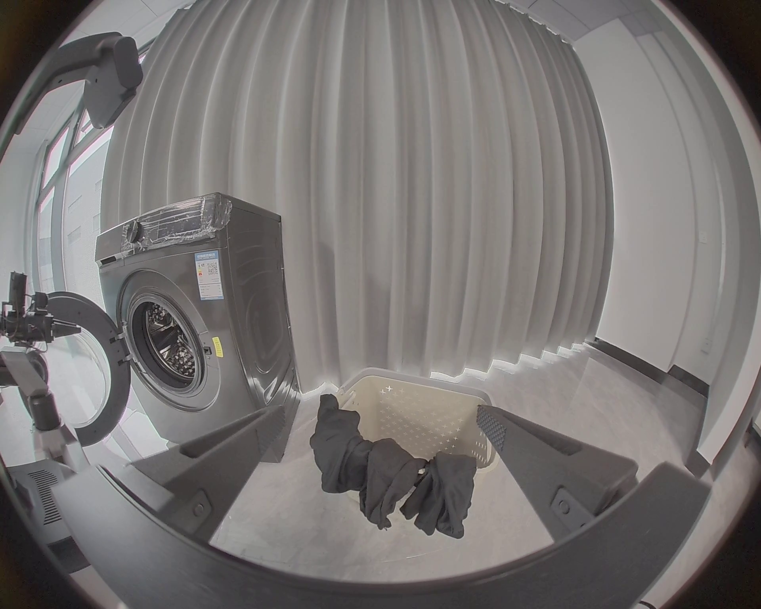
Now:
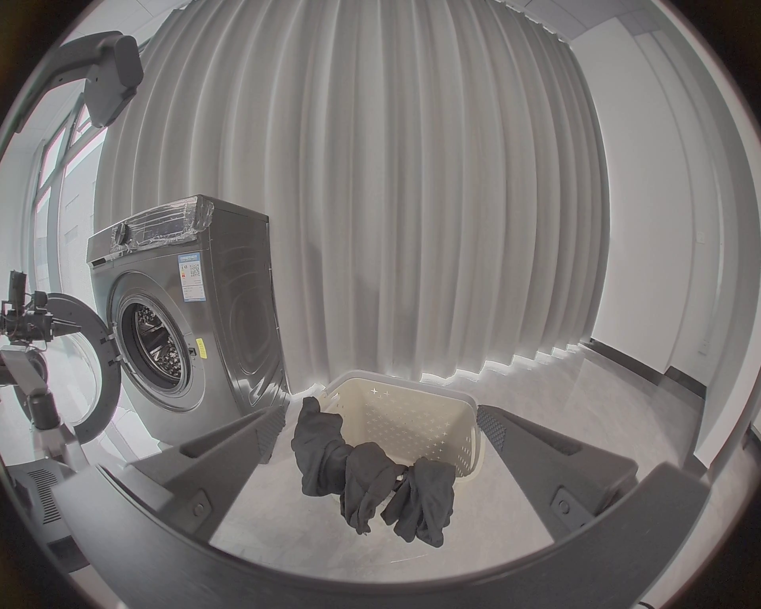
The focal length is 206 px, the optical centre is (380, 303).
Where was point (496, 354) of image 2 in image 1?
[503, 353]
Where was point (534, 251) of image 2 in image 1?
[540, 251]
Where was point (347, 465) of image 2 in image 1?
[369, 460]
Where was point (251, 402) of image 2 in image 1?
[266, 401]
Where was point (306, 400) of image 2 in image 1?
[323, 397]
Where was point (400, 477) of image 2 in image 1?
[421, 471]
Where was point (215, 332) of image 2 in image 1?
[232, 330]
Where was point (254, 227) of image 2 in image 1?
[266, 227]
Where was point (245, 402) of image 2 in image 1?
[260, 401]
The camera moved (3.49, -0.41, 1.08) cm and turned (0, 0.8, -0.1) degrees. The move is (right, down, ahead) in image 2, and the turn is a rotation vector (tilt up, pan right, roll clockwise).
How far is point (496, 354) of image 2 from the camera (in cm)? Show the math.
Match in image 1: (503, 353)
Lens distortion: too large to triangulate
Depth by eye ≈ 112.5 cm
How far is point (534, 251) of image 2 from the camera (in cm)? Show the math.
Match in image 1: (540, 251)
Lens distortion: too large to triangulate
Depth by eye ≈ 92.2 cm
